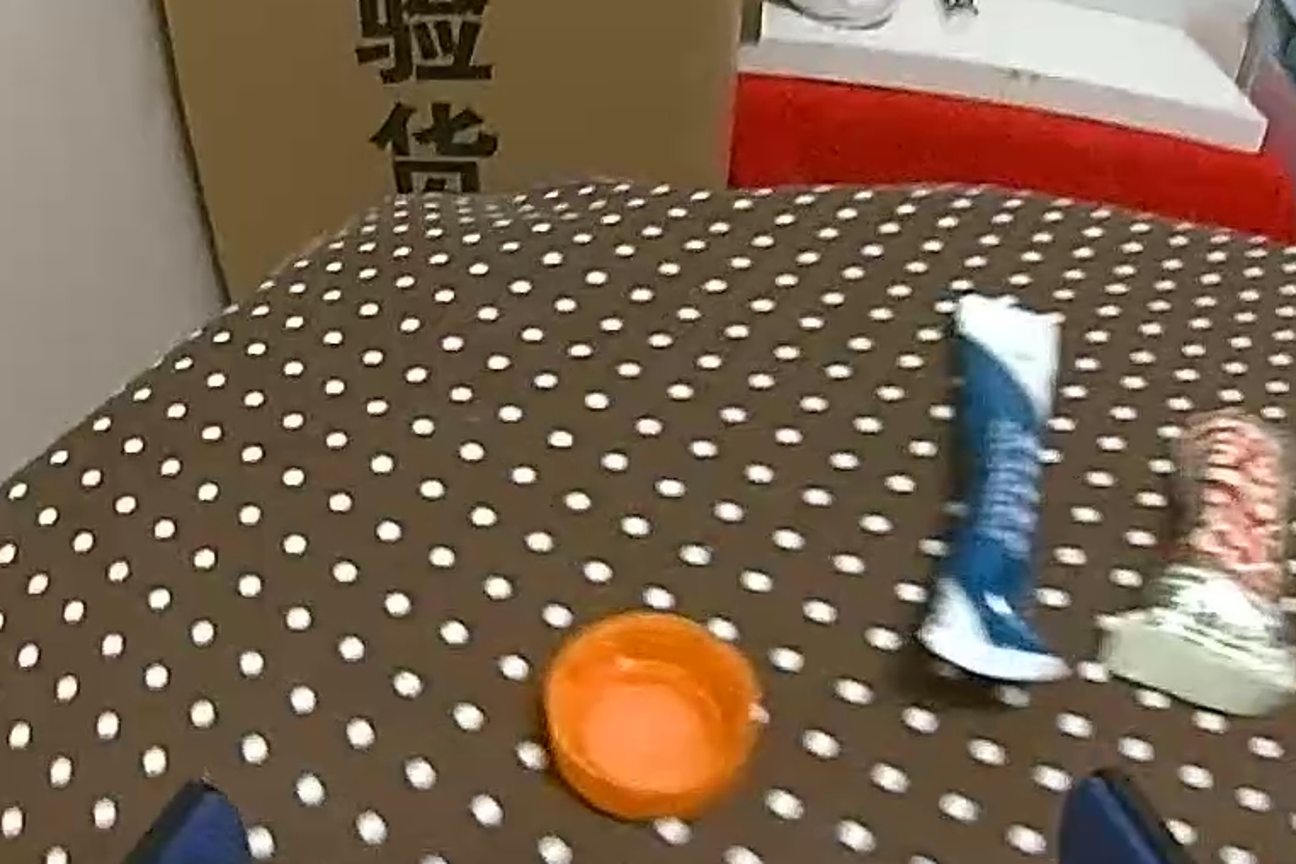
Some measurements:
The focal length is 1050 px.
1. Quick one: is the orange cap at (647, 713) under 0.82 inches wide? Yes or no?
no
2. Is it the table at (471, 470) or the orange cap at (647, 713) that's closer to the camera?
orange cap
